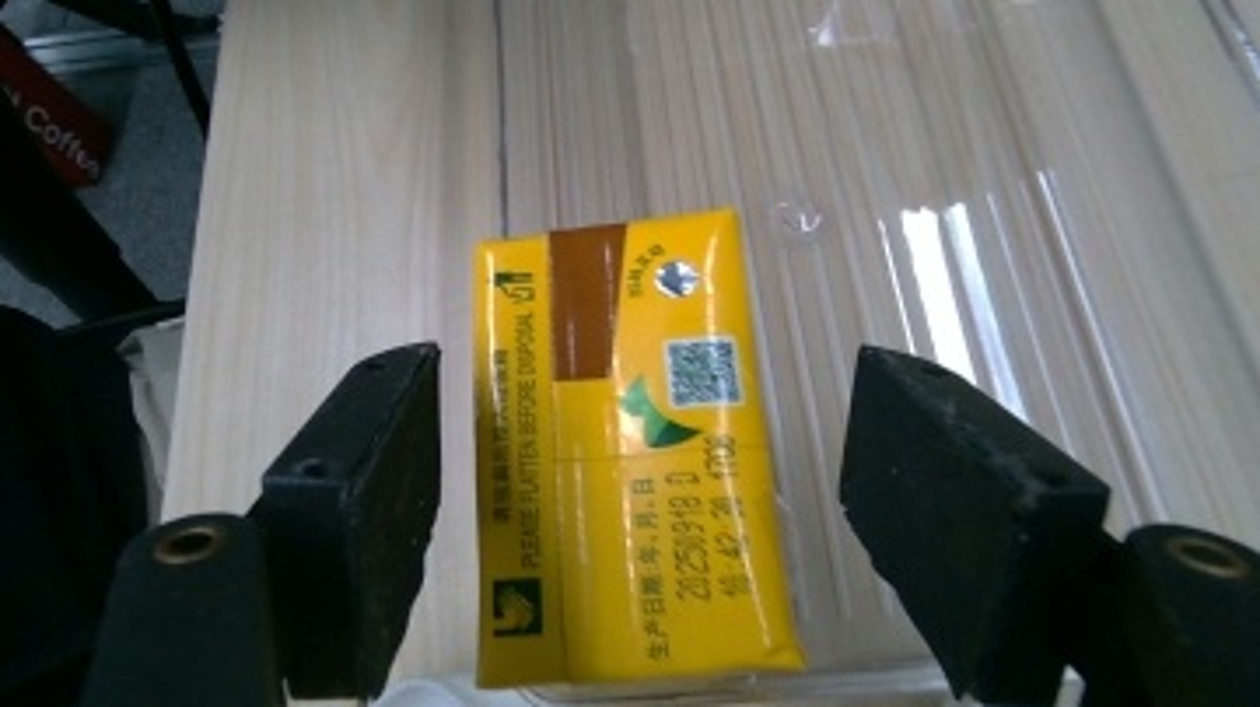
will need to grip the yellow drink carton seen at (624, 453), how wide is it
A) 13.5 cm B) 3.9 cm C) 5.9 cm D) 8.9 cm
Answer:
B) 3.9 cm
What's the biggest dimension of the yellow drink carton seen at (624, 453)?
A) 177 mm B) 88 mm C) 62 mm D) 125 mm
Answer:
C) 62 mm
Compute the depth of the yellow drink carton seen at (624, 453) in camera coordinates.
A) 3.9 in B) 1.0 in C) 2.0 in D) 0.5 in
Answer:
A) 3.9 in
